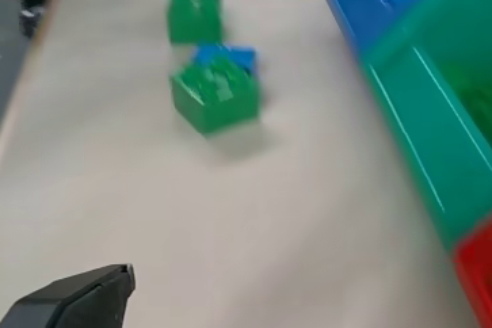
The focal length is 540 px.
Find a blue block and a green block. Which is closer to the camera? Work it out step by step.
Blue block: at (241, 54), depth: about 28.0 cm
Green block: at (214, 95), depth: about 24.9 cm
Compare the depths: 24.9 < 28.0
Closer to the camera: green block
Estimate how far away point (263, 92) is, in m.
0.287
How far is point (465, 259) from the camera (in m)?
0.169
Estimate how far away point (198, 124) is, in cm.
25.7
